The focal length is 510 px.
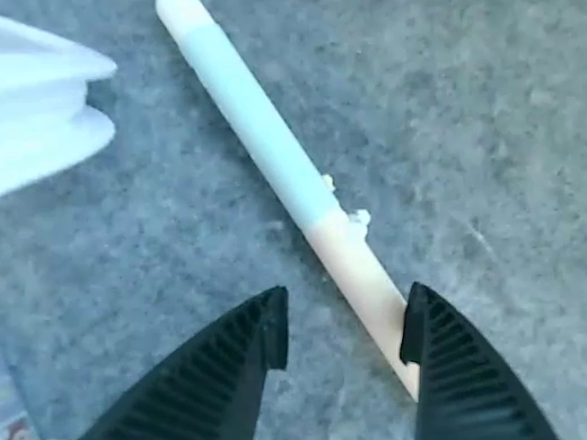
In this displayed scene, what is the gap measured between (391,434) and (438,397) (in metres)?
0.05

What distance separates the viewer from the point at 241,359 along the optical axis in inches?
4.03

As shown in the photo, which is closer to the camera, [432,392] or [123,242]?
[432,392]

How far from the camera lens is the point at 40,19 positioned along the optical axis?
0.455ft

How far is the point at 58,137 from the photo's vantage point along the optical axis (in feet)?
0.38

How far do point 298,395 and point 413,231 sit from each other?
0.05m

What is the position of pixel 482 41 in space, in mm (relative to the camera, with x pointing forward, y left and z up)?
(138, -53, 50)

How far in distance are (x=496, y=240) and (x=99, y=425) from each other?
0.338 feet

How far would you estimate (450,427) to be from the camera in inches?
3.23

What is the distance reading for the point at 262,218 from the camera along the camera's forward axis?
13.6 centimetres

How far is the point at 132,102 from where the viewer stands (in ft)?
0.45

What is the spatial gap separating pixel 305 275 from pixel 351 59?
0.06 meters

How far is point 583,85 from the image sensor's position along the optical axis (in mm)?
137

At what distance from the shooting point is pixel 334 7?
0.14 metres

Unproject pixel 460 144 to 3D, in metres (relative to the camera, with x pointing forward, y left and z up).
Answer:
(0.137, -0.046, 0.021)

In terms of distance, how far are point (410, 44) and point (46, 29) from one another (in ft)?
0.32

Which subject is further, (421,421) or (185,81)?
(185,81)

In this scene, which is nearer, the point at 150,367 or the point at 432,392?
the point at 432,392

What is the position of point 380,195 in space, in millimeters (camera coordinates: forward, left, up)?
(136, -24, 7)

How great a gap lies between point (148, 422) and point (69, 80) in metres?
0.08

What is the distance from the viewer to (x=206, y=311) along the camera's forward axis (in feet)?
0.44
